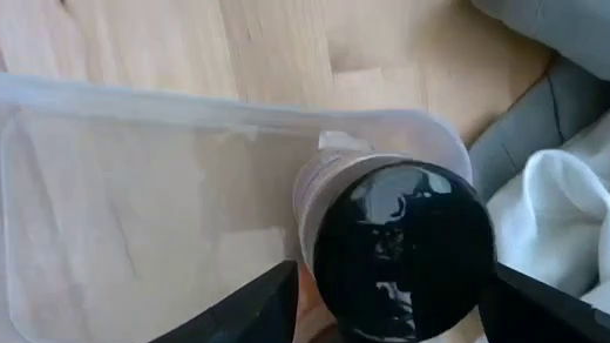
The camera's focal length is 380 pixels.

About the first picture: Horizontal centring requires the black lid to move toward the left.
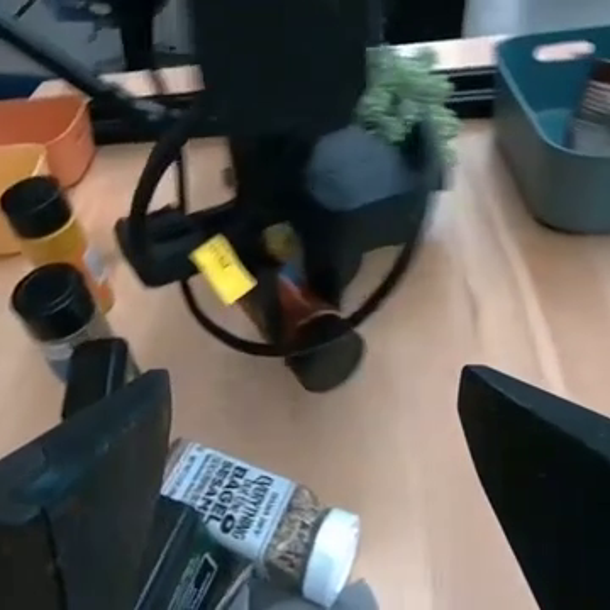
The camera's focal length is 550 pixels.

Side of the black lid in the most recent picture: left.
